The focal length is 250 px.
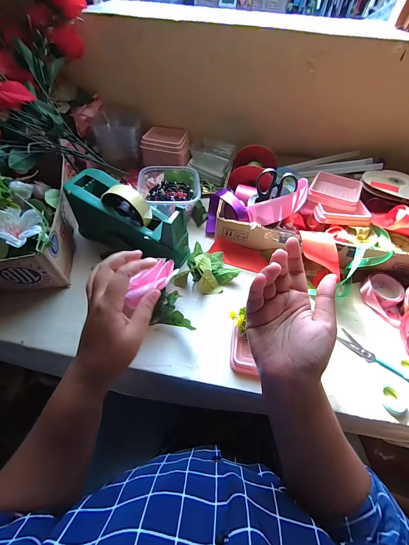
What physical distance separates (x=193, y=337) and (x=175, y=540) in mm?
217

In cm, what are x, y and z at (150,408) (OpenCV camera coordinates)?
(-9.3, 23.5, 43.1)

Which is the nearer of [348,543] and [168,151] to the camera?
[348,543]

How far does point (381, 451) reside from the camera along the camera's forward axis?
74.1 cm

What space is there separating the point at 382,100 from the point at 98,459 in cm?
78.1

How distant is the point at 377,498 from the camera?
0.840 ft

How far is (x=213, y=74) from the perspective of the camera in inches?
19.73

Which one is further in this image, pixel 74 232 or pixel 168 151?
pixel 168 151

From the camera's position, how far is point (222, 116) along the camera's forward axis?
55.9cm

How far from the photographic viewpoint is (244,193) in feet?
1.582

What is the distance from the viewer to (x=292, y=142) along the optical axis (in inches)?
22.74

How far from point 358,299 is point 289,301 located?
0.234 metres

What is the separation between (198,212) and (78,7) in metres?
0.383

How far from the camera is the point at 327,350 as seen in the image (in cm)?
23.0

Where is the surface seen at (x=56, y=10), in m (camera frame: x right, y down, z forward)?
(-0.246, -0.437, 0.417)

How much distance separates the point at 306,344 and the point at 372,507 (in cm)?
18.1

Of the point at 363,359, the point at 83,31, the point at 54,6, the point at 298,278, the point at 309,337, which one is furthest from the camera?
the point at 83,31

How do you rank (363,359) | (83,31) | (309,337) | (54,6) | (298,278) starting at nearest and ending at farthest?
1. (309,337)
2. (298,278)
3. (363,359)
4. (54,6)
5. (83,31)

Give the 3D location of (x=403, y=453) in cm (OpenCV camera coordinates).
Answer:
(56.6, 51.6, 71.0)

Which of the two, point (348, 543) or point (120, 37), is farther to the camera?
point (120, 37)

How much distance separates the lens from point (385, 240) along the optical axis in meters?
0.432

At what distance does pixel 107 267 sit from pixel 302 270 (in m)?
0.219

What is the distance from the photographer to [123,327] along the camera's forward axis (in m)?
0.269
